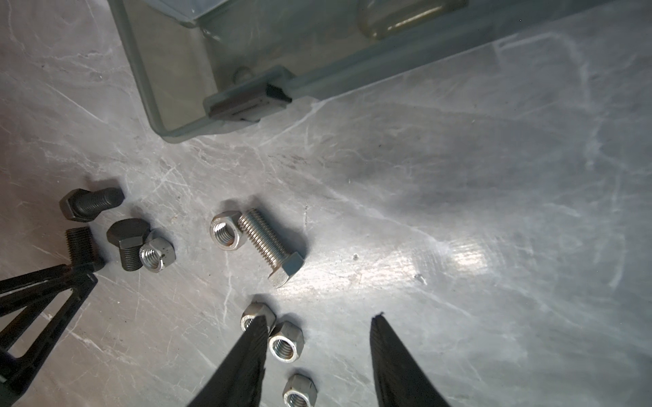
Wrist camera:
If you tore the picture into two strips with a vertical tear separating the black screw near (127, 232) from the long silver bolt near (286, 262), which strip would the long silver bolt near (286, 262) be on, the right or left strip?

right

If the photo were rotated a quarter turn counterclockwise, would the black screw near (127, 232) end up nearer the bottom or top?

bottom

